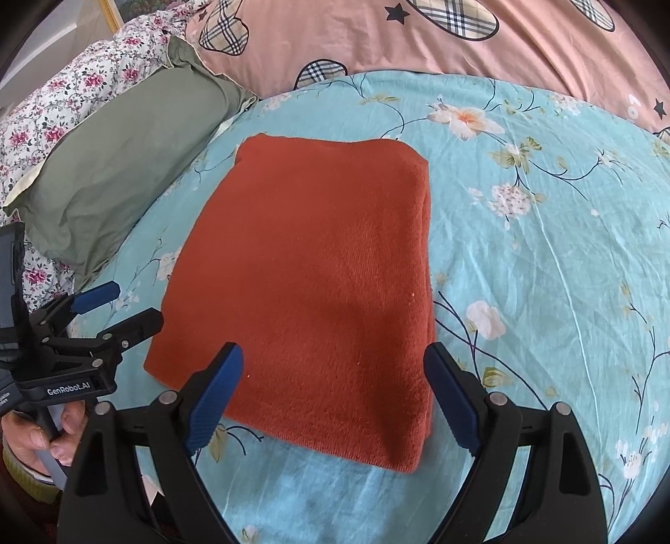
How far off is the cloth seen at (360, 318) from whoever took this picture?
The depth is 158 millimetres.
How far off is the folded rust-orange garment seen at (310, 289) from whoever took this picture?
The depth is 174 millimetres.
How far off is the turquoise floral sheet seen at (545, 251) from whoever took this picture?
The depth is 168 millimetres.
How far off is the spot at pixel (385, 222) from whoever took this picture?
The depth is 181 millimetres.
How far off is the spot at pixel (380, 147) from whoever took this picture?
The depth is 236 millimetres.
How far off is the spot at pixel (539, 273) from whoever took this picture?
The depth is 161 millimetres.
